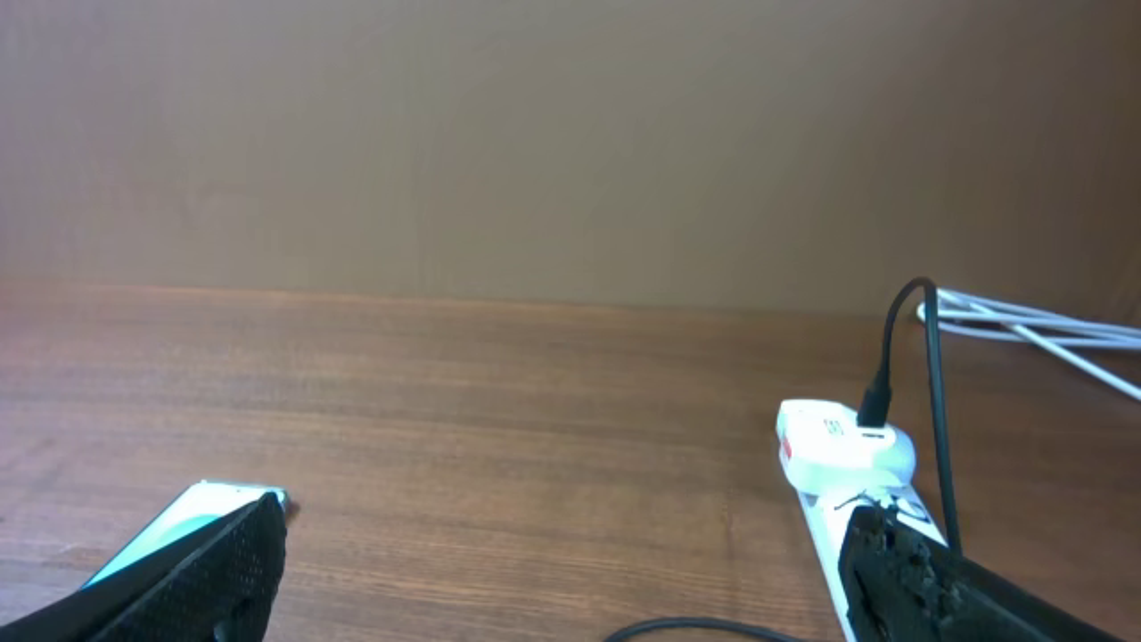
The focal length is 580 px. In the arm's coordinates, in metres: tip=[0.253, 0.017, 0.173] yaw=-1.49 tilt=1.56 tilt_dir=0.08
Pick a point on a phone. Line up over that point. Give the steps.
Phone: pixel (207, 500)
Spot straight below the gripper: below the picture
Offset right in the picture ≈ -0.219 m
Offset up in the picture ≈ 0.197 m
Picture right, in the arm's axes = (cos(yaw), sin(yaw)) = (cos(-1.49), sin(-1.49)) = (0.081, -0.997)
Picture up, in the arm's axes = (-sin(yaw), cos(yaw)) = (0.997, 0.081)
Move = offset right × picture right + offset up × picture up = -0.219 × (0.081, -0.997) + 0.197 × (0.997, 0.081) = (0.179, 0.234) m
New position = tip + move = (0.253, 0.017) + (0.179, 0.234) = (0.432, 0.251) m
Distance to move = √(0.179² + 0.234²) = 0.295 m
Lined up before moving (within 0.02 m)? 0.295 ≥ 0.02, so no
